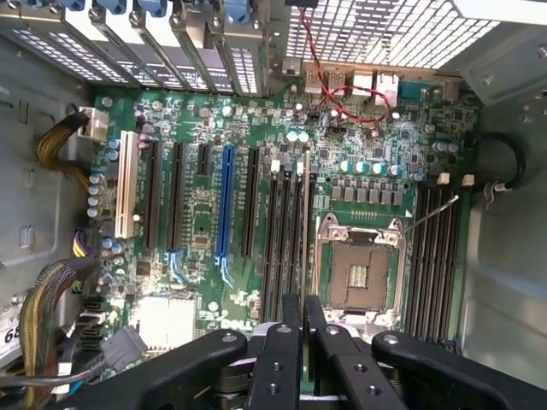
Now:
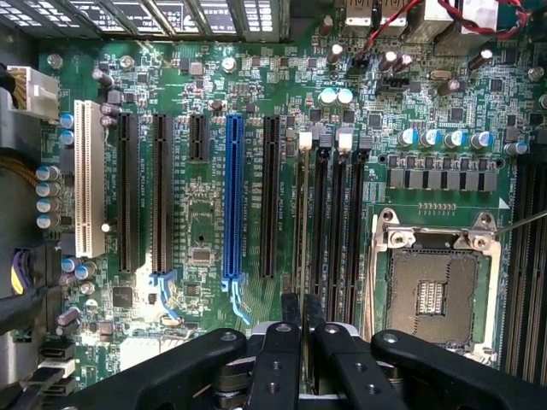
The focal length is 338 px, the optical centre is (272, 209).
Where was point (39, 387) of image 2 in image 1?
[83, 327]
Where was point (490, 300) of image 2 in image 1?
[398, 279]
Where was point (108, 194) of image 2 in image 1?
[137, 195]
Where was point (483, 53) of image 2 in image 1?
[393, 114]
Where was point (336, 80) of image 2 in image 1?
[299, 125]
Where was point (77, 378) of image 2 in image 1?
[106, 326]
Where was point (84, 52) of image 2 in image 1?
[127, 96]
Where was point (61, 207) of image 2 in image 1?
[103, 203]
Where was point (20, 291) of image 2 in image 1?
[81, 255]
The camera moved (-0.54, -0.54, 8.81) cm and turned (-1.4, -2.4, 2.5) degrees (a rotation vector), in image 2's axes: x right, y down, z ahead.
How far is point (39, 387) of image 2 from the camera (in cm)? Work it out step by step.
Same point in image 1: (83, 327)
Lens distortion: small
Corrected for the turn = (83, 327) rotated by (1.4, 2.4, -2.5) degrees = (108, 323)
Parallax in x = 108 - 39 = 69 px
Pixels from centre = 108 - 272 = -164 px
Depth = (focal length × move right - pixels from centre × move ahead) / parallax = (338 × (-0.54) - (-164) × 8.81) / 69 = (-182.52 - (-1444.84)) / 69 = 1262.32 / 69 = 18.3 cm
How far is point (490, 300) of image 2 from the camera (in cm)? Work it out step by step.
Same point in image 1: (398, 279)
Lens distortion: small
Corrected for the turn = (398, 279) rotated by (1.4, 2.4, -2.5) degrees = (417, 266)
Parallax in x = 417 - 490 = -73 px
Pixels from centre = 417 - 272 = 145 px
Depth = (focal length × move right - pixels from centre × move ahead) / parallax = (338 × (-0.54) - 145 × 8.81) / (-73) = (-182.52 - 1277.45) / (-73) = -1459.97 / (-73) = 20.0 cm
